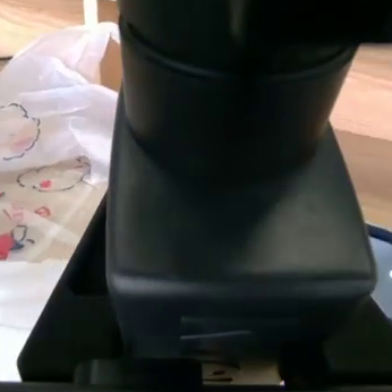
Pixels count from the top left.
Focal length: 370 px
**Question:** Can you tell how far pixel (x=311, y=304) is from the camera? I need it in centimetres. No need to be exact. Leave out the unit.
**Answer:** 6

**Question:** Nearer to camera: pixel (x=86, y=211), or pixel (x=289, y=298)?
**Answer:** pixel (x=289, y=298)

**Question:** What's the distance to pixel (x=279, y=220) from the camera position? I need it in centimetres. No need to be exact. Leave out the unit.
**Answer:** 7

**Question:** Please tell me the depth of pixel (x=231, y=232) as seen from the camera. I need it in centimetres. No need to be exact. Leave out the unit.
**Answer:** 6

